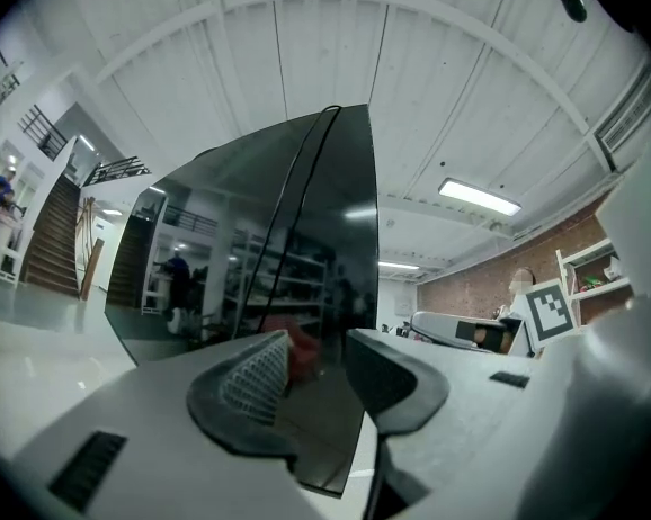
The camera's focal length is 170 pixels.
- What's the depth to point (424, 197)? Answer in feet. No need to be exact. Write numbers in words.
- seven feet
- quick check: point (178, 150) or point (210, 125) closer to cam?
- point (210, 125)
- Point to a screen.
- (297, 191)
